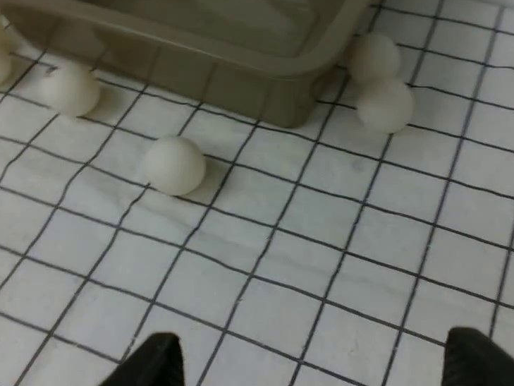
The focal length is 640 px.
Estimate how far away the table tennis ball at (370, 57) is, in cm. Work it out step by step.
True span ≈ 3.9 cm
Endpoints: (349, 63), (398, 50)
Apparent span = √((398 − 349)² + (63 − 50)²) = 51 px
Distance from the camera = focal length × true span ÷ apparent span = 640 × 3.9 ÷ 51 = 48.9 cm
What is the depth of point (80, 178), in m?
0.459
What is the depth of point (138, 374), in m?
0.097
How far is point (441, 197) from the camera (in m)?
0.430
